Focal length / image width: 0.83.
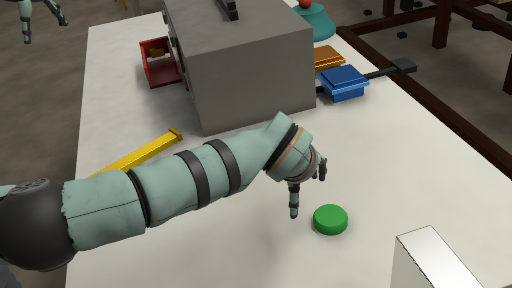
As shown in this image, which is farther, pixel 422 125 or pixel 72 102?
pixel 72 102

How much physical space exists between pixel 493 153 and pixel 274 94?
109.5cm

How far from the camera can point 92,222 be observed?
0.421 m

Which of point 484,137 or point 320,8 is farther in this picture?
point 484,137

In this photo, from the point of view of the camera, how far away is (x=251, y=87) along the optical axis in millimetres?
1018

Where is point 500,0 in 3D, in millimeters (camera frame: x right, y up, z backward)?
(1088, 638, -1902)

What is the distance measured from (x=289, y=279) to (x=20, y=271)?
1553mm

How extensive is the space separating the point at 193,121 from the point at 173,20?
0.881 feet

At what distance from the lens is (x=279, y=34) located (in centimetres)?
96.3

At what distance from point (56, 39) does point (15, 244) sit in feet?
13.263

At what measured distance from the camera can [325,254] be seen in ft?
2.430

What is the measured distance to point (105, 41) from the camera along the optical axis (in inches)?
65.11

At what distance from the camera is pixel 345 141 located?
982 millimetres

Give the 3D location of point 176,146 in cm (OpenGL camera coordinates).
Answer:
(-19.5, -0.6, -104.8)

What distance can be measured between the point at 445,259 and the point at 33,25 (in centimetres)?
477.9

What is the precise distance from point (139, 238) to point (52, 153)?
191.6 centimetres

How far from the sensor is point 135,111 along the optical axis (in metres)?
1.205

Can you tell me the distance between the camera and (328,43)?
1.398 metres

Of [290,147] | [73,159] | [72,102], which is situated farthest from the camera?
[72,102]

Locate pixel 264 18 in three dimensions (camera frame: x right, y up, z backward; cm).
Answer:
(2.1, 30.8, -105.0)

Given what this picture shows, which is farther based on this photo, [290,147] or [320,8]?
[320,8]

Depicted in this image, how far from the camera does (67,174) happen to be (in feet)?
7.556

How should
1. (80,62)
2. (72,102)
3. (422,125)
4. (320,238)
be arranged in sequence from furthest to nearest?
(80,62)
(72,102)
(422,125)
(320,238)
